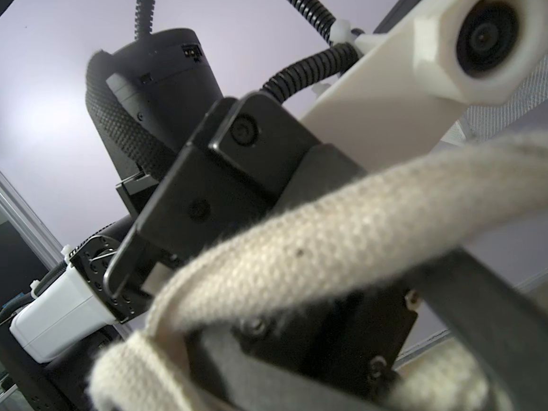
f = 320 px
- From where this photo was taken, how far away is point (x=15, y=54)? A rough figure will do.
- About 63 centimeters.
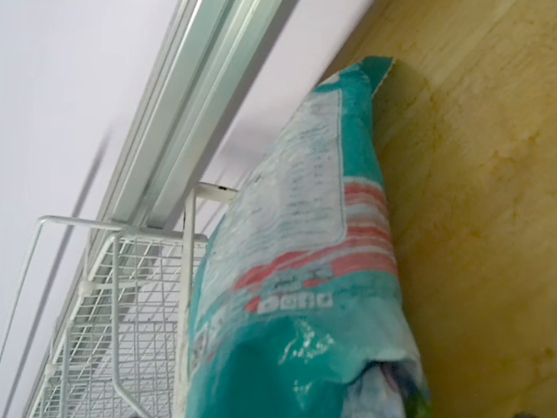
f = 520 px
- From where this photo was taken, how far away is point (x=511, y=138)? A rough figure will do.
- About 12 centimeters.
